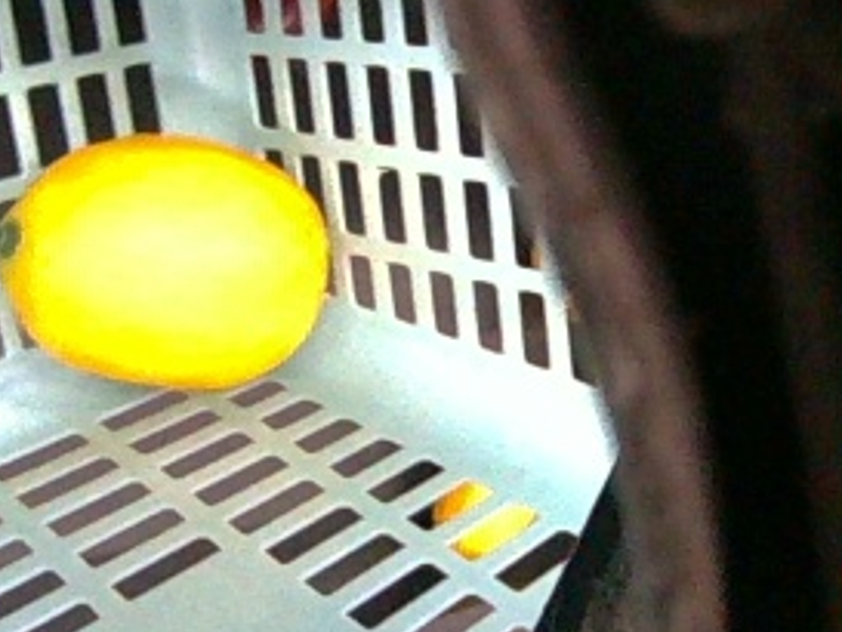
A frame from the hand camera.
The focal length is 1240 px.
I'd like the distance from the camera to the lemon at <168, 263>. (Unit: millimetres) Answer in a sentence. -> The distance between the lens and the lemon at <168, 263> is 304 mm.
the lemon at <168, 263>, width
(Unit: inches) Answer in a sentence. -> The physical width of the lemon at <168, 263> comes out to 3.2 in.
